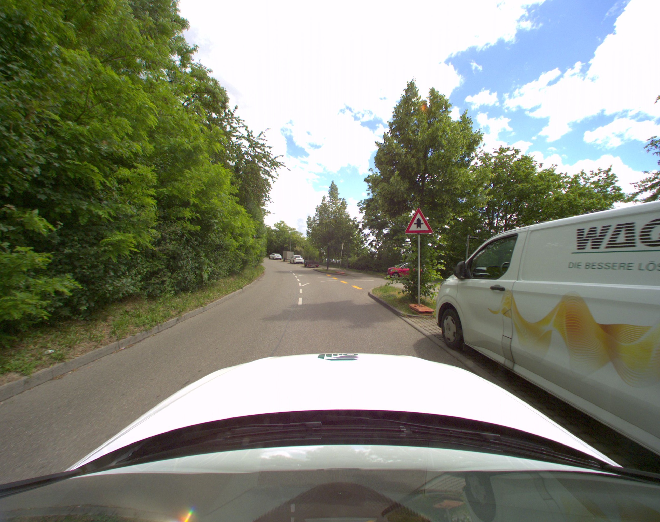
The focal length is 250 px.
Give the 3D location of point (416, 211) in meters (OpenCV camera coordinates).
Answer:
(2.90, -1.68, 8.78)

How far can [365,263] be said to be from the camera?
88.5ft

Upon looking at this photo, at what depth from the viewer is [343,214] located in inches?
1062

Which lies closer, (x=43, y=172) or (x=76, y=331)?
(x=43, y=172)

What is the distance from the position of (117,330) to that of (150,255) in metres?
2.08

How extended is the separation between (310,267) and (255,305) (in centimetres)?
2599

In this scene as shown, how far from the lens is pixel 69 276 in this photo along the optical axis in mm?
3520

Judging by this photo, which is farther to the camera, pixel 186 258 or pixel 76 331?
pixel 186 258

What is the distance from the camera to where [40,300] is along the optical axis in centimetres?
294

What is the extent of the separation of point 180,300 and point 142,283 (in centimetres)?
138

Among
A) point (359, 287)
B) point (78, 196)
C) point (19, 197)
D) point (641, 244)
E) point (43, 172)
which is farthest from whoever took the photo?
point (359, 287)

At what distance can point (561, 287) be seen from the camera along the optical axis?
221cm

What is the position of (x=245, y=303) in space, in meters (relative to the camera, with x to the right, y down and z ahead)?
(-3.16, 1.52, 8.72)

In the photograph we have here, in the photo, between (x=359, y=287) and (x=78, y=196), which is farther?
(x=359, y=287)

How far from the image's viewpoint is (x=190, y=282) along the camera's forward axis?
293 inches

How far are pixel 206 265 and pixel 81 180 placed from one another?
4.88m

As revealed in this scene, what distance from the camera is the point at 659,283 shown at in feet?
5.24

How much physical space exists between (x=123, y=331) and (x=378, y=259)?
25632 millimetres

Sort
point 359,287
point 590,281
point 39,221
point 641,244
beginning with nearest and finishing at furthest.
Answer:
point 641,244
point 590,281
point 39,221
point 359,287

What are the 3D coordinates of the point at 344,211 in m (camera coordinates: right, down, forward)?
(1.04, -5.20, 27.18)

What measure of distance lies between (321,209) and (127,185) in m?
24.7

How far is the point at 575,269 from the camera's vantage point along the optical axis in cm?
216

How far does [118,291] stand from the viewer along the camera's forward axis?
14.7ft
